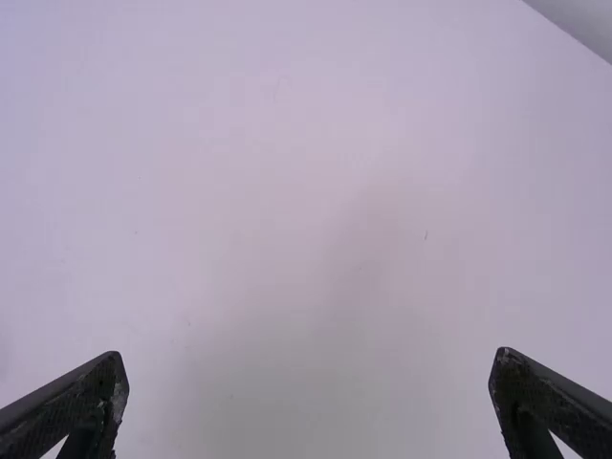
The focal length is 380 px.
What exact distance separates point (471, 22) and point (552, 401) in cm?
28.1

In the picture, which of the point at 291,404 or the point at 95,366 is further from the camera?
the point at 291,404

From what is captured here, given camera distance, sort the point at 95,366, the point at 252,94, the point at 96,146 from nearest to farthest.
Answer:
the point at 95,366 → the point at 96,146 → the point at 252,94

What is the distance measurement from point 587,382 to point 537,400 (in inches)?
7.27

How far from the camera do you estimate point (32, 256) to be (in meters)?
0.186

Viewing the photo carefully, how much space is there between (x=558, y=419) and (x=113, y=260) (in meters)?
0.192

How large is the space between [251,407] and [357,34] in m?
0.237

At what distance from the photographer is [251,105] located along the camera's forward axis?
0.740 ft

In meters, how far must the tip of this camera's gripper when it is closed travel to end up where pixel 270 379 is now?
0.102

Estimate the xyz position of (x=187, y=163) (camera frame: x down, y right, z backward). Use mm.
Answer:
(-40, -67, -210)

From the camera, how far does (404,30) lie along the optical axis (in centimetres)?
25.8

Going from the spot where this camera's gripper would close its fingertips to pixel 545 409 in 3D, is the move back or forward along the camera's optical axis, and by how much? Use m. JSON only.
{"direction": "back", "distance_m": 0.022}

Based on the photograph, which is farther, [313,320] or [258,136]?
[258,136]

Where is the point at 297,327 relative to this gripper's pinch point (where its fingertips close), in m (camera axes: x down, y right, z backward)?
(0.014, -0.006, -0.101)

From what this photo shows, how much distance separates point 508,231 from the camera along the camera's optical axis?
22.9 centimetres

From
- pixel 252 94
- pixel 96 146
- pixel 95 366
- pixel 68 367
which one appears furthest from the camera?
pixel 252 94

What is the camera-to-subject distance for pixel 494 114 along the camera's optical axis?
0.251 m

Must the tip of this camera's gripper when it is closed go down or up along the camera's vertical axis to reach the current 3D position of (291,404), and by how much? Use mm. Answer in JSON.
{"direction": "down", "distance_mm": 50}

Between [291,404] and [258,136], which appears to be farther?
[258,136]

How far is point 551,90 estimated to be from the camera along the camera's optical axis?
0.866ft

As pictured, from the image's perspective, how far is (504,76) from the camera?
26.1cm

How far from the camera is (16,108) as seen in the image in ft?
0.668

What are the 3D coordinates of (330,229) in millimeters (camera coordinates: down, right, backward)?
(-2, 13, -213)

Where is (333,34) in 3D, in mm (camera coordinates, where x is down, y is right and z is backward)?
(-132, 17, -248)

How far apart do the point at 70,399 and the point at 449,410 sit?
0.604 feet

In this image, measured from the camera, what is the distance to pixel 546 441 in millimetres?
80

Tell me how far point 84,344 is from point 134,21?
191 mm
